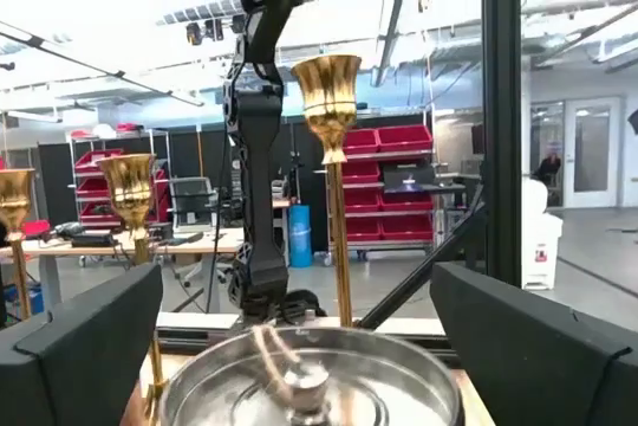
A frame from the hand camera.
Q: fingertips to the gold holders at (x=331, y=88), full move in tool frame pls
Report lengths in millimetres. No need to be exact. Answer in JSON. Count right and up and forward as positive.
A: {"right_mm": 20, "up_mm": 51, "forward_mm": 89}
